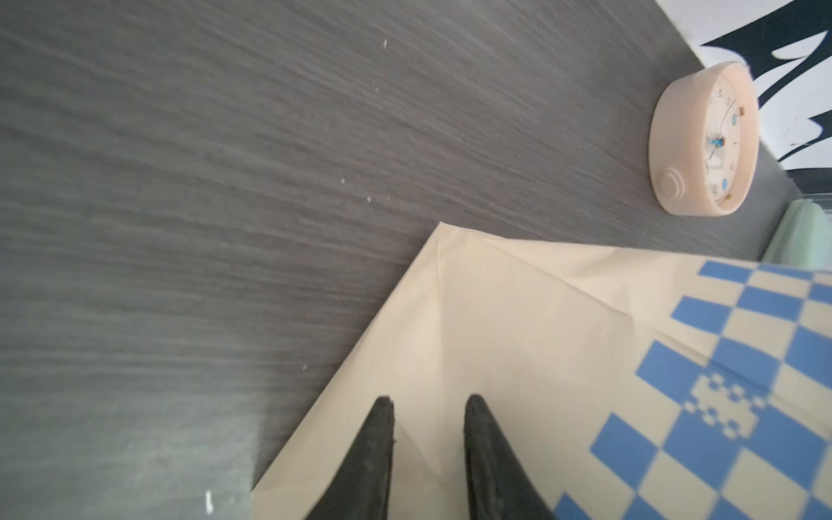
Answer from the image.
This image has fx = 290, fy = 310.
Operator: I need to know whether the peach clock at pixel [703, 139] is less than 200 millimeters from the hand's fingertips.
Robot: no
